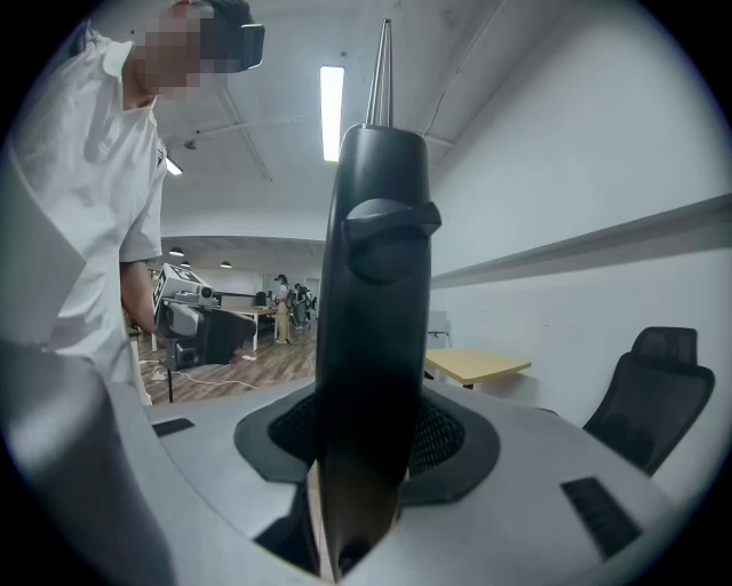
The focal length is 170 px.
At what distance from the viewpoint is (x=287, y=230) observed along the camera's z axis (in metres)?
3.212

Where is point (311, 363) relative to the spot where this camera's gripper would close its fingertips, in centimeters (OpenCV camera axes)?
(-87.5, 110.2, 247.3)

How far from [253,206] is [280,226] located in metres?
0.804

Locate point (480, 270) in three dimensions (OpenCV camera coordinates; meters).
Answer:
(1.175, -0.214, 1.581)

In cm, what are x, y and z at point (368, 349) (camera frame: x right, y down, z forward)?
(0.1, 2.7, 7.8)

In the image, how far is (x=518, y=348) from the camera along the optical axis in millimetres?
1055

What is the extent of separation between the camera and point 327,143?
1.630 metres

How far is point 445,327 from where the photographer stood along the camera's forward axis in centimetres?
208.5

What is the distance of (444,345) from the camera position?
6.717 feet

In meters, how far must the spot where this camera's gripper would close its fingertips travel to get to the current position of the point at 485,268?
1.852

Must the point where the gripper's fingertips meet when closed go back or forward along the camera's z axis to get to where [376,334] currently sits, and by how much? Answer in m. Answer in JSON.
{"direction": "back", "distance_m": 0.028}

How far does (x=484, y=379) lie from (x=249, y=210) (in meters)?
4.435

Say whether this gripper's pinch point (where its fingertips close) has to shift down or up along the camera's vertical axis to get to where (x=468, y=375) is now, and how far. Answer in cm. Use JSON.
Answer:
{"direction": "down", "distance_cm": 39.3}

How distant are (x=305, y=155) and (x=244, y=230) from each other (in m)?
2.003

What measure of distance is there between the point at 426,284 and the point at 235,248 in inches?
258.59

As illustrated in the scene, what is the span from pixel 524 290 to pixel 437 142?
2.057 metres

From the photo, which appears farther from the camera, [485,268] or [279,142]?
[279,142]

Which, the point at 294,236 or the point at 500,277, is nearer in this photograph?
the point at 500,277

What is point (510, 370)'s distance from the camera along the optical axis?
0.798 m

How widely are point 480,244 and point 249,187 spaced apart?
427.7cm

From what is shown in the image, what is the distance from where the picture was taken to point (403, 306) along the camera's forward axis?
3.12 inches

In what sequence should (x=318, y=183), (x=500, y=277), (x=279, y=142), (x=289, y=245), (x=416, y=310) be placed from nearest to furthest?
(x=416, y=310) < (x=500, y=277) < (x=279, y=142) < (x=318, y=183) < (x=289, y=245)

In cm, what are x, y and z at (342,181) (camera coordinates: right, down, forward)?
(-1.3, -5.8, 8.1)

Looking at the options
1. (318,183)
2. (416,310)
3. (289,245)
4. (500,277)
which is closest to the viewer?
(416,310)

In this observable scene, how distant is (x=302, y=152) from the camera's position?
2237 mm

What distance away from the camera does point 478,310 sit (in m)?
1.572
